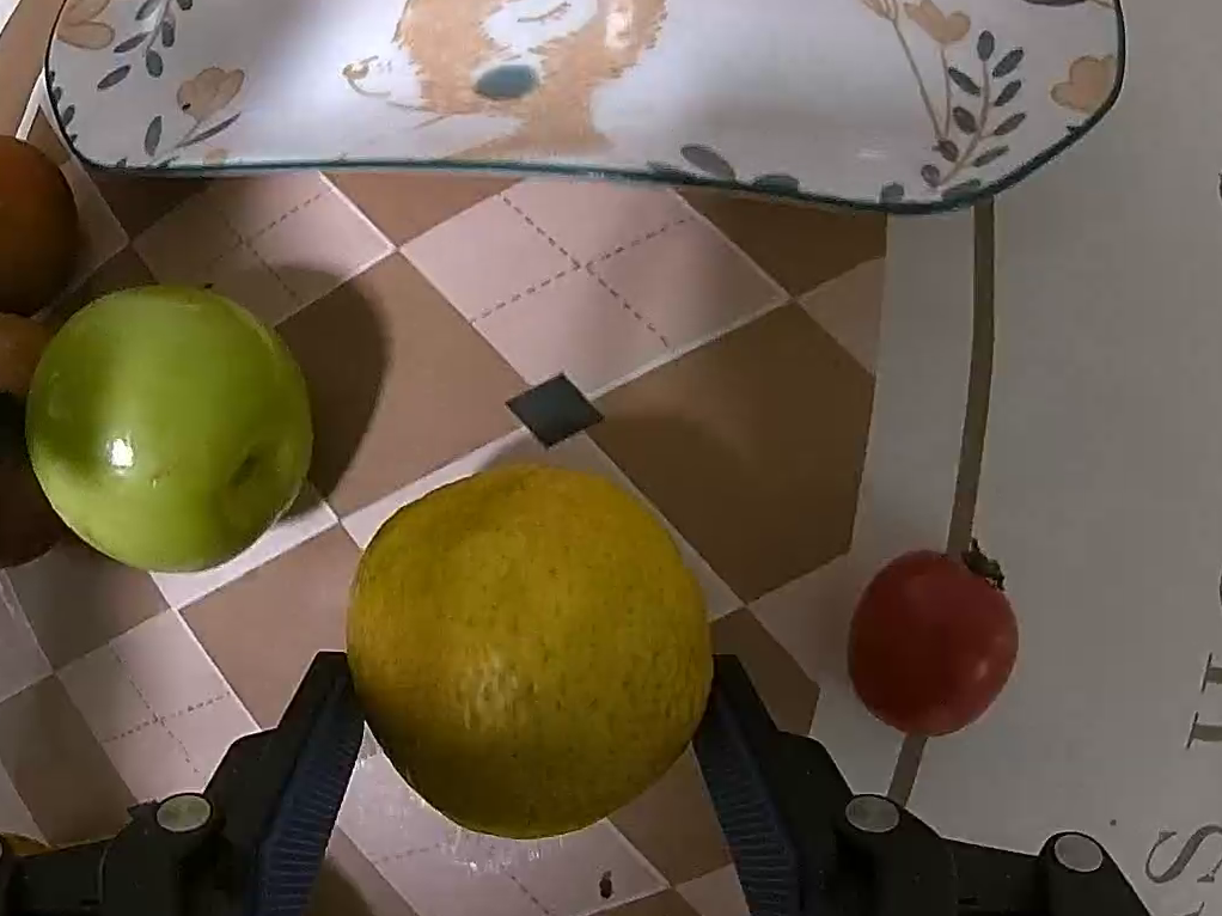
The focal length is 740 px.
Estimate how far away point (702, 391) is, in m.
0.14
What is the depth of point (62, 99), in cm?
15.0
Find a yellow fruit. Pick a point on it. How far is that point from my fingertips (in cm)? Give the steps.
Where the fingertips would meet: pixel (532, 684), depth ≈ 12.9 cm
Yellow fruit: pixel (526, 630), depth ≈ 8.8 cm
Forward = object depth − fingertip depth = 8.8 − 12.9 = -4.1 cm
Right of the fingertips ≈ -0.1 cm
Down from the fingertips ≈ -1.8 cm
Distance = √(forward² + right² + down²) = √((-4.1)² + (-0.1)² + (-1.8)²) = 4.5 cm
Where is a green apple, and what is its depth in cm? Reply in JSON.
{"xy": [167, 415], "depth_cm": 11.2}
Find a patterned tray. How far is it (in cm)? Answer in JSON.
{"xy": [924, 42], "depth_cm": 12.3}
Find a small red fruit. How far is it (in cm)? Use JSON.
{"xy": [932, 630], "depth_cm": 10.4}
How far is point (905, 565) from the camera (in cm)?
11.2
